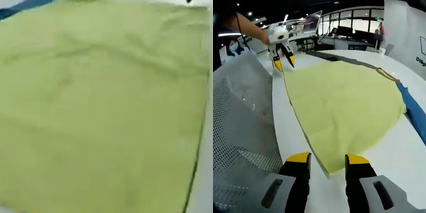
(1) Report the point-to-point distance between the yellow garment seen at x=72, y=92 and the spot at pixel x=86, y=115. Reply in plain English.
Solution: The spot at pixel x=86, y=115 lies at a distance from the yellow garment seen at x=72, y=92 of about 0.03 m.
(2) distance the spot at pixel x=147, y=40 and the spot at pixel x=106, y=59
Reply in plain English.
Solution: The spot at pixel x=147, y=40 and the spot at pixel x=106, y=59 sit about 0.06 m from each other.
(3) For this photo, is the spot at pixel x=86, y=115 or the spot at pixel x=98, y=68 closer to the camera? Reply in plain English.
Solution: Comparing the spot at pixel x=86, y=115 with the spot at pixel x=98, y=68, the nearer to the camera is the spot at pixel x=86, y=115.
